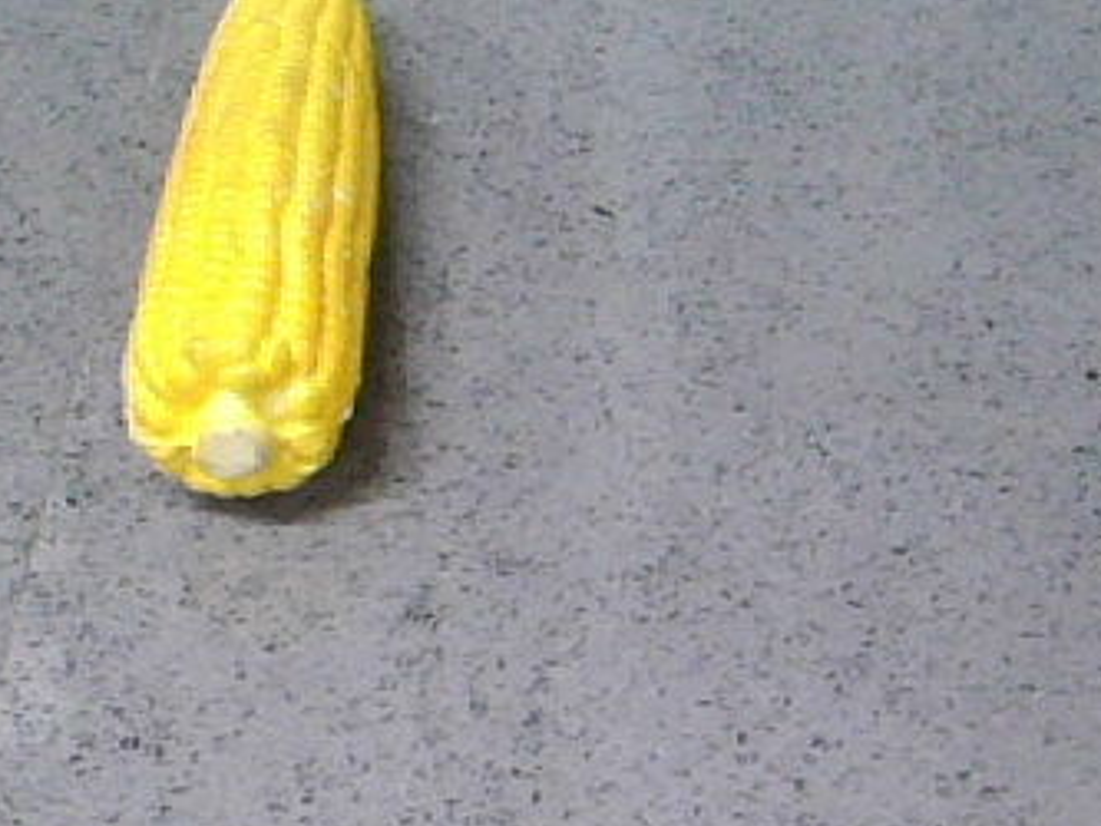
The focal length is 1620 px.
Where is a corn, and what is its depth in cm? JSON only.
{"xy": [246, 351], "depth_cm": 32.2}
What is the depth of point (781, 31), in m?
0.458
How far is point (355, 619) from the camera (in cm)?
34.1
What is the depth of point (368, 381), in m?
0.382
